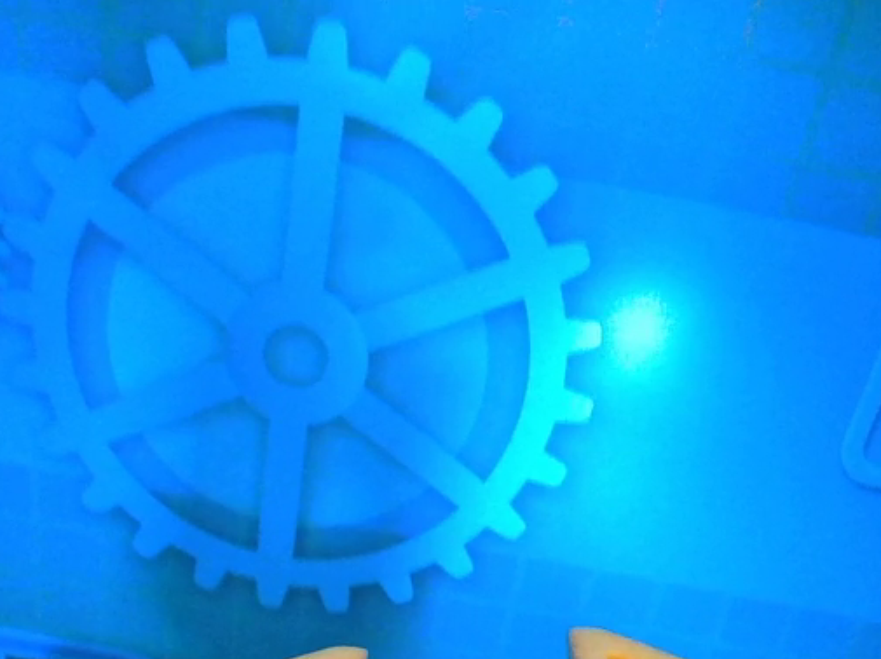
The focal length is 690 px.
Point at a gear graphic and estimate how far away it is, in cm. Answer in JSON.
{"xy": [332, 95], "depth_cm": 29.4}
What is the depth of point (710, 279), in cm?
31.2
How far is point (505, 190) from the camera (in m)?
0.304
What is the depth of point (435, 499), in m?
0.355
